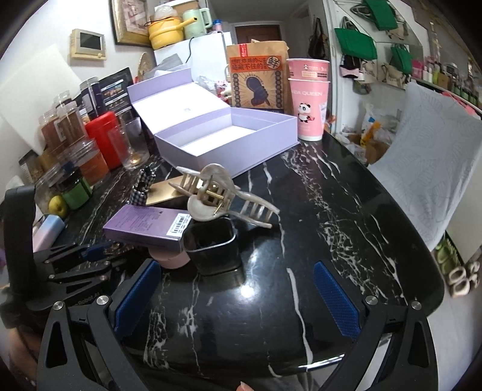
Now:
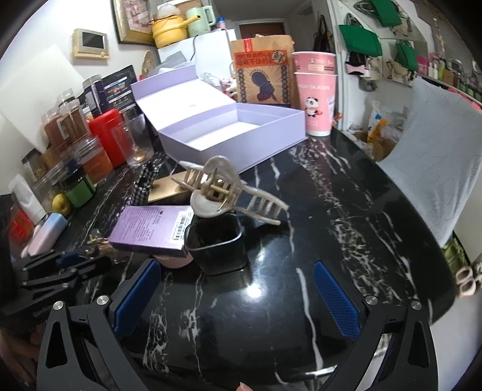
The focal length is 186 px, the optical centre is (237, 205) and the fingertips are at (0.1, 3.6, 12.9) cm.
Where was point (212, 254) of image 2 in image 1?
[208, 255]
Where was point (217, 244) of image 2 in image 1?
[212, 246]
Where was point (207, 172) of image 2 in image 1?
[203, 178]
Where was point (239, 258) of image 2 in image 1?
[233, 259]
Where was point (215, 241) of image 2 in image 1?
[210, 243]
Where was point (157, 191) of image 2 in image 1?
[154, 195]
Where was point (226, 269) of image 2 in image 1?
[221, 269]
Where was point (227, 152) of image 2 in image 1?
[222, 157]
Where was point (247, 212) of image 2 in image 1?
[241, 216]
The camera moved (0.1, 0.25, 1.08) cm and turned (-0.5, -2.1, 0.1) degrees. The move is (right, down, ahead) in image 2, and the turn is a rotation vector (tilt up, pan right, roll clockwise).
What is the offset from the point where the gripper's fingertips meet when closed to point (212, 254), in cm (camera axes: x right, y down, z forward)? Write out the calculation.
Match in image 1: (208, 255)
Lens distortion: small
With the camera's turn undone = (208, 255) rotated by (0.5, 2.1, -0.1) degrees = (215, 253)
Parallax in x = 215 - 212 = 3 px, too small to triangulate
Depth by eye ≈ 13.4 cm
Right of the camera = (x - centre x) × depth / focal length = (212 - 237) × 13.4 / 186 = -1.8 cm
Down from the camera = (y - centre y) × depth / focal length = (254 - 205) × 13.4 / 186 = 3.5 cm
From the fingertips = (right, down, depth) - fingertips = (-1.8, 3.5, 13.4) - (0.1, 3.6, 12.9) = (-1.9, -0.1, 0.5) cm
Is that point where the fingertips would close? yes
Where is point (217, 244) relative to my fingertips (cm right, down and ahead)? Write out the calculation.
Match in image 1: (212, 246)
Lens distortion: small
With the camera's turn undone = (212, 246) rotated by (0.5, 2.1, -0.1) degrees = (219, 244)
Parallax in x = 219 - 217 = 2 px, too small to triangulate
Depth by eye ≈ 12.8 cm
Right of the camera = (x - centre x) × depth / focal length = (217 - 237) × 12.8 / 186 = -1.4 cm
Down from the camera = (y - centre y) × depth / focal length = (244 - 205) × 12.8 / 186 = 2.7 cm
From the fingertips = (right, down, depth) - fingertips = (-1.4, 2.7, 12.8) - (0.1, 3.6, 12.9) = (-1.5, -0.9, -0.1) cm
Is that point where the fingertips would close? yes
